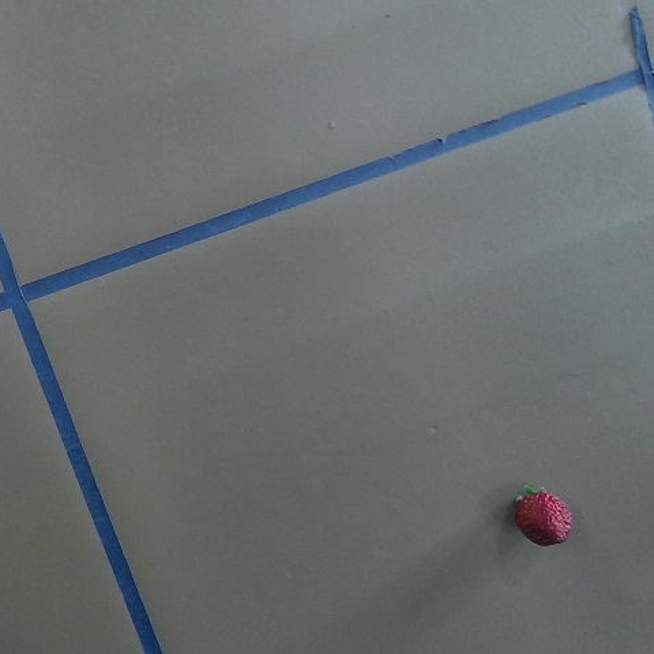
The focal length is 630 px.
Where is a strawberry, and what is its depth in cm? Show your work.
Position in the image: (542, 514)
Endpoints: (530, 539), (555, 496)
Apparent size = √((555 − 530)² + (539 − 496)²) = 50 px
True size ≈ 2.9 cm
Distance from the camera = focal length × true size ÷ apparent size = 630 × 2.9 ÷ 50 = 36.5 cm
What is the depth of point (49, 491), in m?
0.37
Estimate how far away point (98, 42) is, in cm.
36.1
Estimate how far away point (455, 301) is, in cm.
38.0
